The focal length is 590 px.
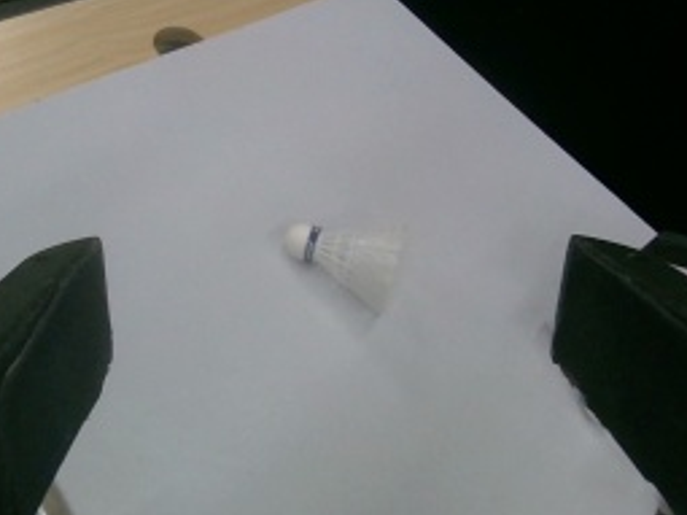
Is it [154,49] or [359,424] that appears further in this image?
[154,49]

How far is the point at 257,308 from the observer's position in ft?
1.269

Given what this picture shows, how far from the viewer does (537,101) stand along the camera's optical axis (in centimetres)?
98.4

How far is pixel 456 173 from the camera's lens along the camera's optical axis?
52.7 cm

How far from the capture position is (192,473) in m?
0.321

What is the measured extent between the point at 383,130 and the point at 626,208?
0.832ft

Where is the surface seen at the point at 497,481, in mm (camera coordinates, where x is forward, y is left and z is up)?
(396, -98, -144)

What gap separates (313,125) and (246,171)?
0.085 metres

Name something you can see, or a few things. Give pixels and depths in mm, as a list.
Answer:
- white shuttlecock (348, 260): 393 mm

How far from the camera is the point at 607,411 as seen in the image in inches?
3.60

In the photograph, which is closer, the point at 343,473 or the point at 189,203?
the point at 343,473

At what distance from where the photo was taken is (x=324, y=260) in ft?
1.319

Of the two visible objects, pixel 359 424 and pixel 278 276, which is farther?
pixel 278 276

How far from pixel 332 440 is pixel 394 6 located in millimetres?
460

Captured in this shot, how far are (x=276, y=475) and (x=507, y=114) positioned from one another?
423 mm

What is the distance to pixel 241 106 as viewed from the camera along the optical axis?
46.8cm

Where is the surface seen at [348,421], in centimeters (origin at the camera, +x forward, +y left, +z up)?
(37.4, -0.2, -10.3)

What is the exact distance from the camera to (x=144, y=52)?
48.5 cm
